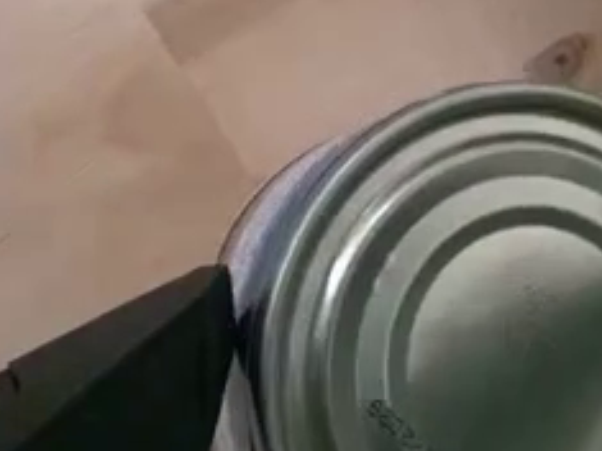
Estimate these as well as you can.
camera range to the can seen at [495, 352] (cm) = 11
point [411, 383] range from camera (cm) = 11
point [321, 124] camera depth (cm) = 15
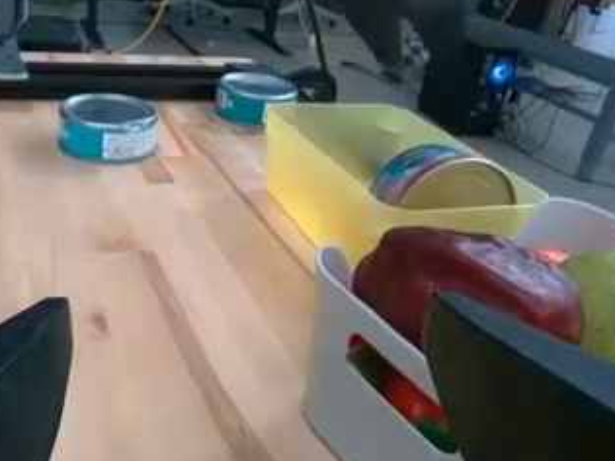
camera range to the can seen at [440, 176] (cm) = 40
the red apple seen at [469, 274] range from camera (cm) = 23
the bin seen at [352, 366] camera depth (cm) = 26
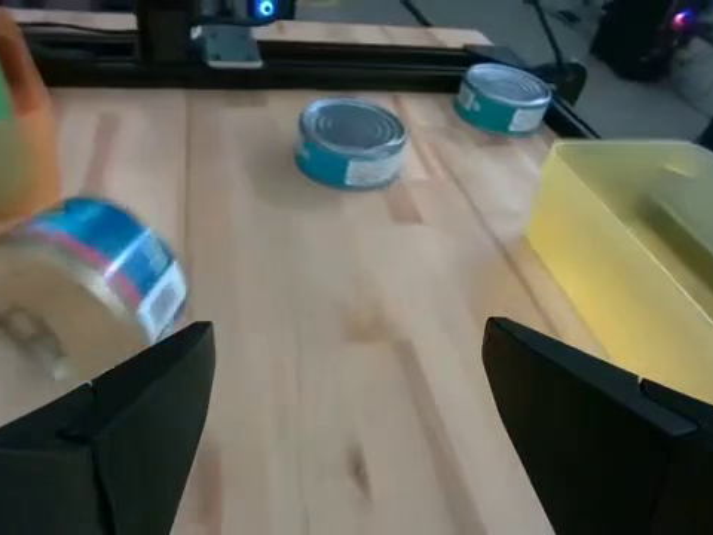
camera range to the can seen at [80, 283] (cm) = 17
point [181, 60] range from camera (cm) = 43
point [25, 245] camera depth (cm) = 17
